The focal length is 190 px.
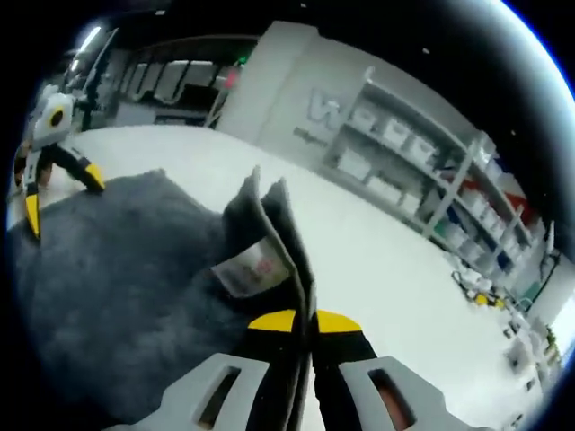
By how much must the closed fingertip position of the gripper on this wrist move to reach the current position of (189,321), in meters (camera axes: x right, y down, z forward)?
(-0.101, 0.024, -0.006)

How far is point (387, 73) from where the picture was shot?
1.855 metres

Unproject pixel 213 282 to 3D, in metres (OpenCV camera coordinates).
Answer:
(-0.085, 0.058, 0.170)

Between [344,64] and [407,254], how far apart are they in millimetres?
2747

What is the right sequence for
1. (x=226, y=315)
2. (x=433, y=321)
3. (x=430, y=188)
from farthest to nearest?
(x=430, y=188), (x=433, y=321), (x=226, y=315)

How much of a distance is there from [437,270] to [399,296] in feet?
1.257

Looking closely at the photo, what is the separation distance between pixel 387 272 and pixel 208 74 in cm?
435.0

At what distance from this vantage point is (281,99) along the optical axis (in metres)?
2.275

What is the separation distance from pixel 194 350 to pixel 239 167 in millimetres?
492

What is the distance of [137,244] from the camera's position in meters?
0.150

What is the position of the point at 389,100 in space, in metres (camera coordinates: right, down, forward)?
(1.034, -1.423, 1.684)

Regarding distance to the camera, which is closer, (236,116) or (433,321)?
(433,321)

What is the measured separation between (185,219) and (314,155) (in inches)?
98.83

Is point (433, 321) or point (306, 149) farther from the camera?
point (306, 149)

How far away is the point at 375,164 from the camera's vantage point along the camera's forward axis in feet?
7.809

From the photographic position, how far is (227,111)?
2258 mm

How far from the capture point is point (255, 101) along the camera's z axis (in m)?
2.168

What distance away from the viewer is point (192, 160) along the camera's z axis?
41.6cm

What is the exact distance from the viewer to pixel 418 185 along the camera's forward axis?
7.646 ft

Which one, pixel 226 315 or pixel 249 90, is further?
pixel 249 90

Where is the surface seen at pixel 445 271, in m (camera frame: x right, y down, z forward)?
(0.567, 0.186, 0.571)

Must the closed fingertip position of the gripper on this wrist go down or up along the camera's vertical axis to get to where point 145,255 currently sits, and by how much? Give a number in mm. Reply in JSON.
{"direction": "up", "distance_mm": 23}

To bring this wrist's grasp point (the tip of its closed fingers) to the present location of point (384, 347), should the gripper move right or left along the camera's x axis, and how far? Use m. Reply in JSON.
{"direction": "right", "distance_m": 0.092}

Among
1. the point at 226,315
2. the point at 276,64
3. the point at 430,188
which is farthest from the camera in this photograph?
the point at 430,188

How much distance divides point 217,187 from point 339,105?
2497 millimetres

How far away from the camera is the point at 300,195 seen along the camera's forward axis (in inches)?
20.89

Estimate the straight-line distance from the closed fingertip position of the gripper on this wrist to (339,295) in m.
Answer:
0.124
